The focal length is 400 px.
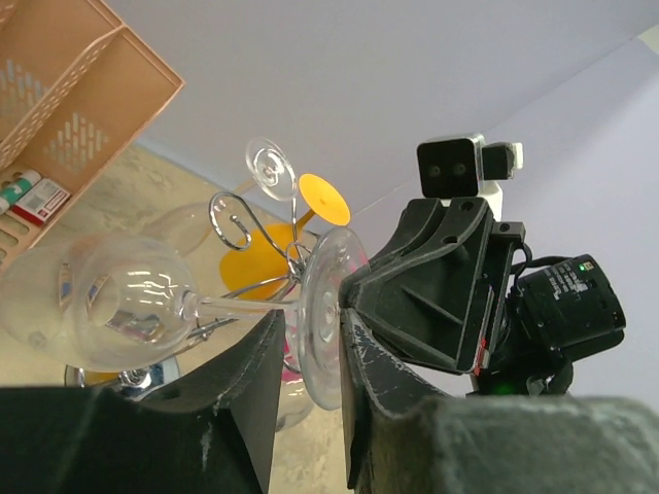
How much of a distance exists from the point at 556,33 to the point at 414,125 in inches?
13.33

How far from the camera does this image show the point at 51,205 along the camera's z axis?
0.54 metres

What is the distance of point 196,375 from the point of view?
8.6 centimetres

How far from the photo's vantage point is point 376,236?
1143 millimetres

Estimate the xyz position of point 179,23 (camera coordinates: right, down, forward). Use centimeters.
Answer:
(-24.7, -36.2, 63.0)

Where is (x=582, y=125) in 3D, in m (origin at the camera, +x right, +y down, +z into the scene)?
(0.564, -0.286, 0.903)

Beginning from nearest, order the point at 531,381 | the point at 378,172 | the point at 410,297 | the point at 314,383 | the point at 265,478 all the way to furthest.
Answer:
1. the point at 265,478
2. the point at 314,383
3. the point at 410,297
4. the point at 531,381
5. the point at 378,172

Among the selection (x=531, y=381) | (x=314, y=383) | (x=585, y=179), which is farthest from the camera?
(x=585, y=179)

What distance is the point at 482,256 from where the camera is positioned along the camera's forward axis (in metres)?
0.23

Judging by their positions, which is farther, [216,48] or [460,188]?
[216,48]

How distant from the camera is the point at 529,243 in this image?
2.945 ft

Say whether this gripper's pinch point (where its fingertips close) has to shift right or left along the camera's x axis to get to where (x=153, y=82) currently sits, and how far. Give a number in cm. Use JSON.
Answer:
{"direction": "left", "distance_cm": 20.7}

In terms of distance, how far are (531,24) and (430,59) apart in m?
0.21

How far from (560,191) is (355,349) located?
948 mm

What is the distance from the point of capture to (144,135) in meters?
0.78

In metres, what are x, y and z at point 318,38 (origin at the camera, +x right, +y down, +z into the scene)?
(-0.029, -0.378, 0.710)

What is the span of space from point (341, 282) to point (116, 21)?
440 millimetres

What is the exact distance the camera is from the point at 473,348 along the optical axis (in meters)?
0.20

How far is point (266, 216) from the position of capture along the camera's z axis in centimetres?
102.6

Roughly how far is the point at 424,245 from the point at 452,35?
0.72 metres

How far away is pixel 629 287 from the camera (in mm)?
774

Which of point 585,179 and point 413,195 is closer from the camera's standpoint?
point 585,179

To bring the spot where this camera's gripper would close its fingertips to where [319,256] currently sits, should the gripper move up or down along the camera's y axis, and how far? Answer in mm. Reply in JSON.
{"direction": "up", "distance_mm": 22}

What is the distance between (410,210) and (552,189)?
79.7 centimetres

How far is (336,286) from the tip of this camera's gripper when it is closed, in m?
0.02

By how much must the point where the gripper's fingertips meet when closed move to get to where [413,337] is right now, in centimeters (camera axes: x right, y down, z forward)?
(4.7, 1.7, 4.7)

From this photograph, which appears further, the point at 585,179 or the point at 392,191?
the point at 392,191
